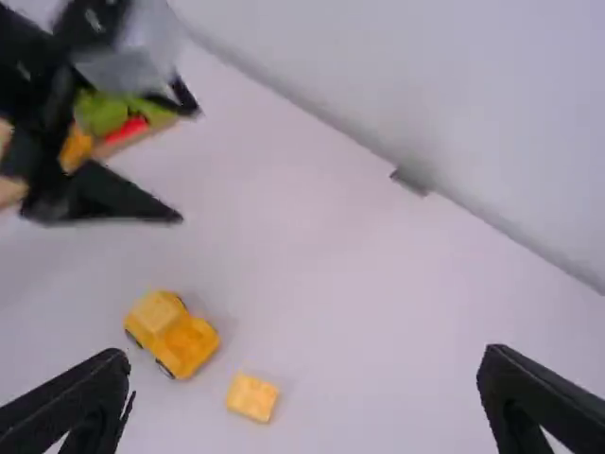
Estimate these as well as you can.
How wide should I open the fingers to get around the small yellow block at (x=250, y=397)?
4.4 cm
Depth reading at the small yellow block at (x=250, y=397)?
34.7 cm
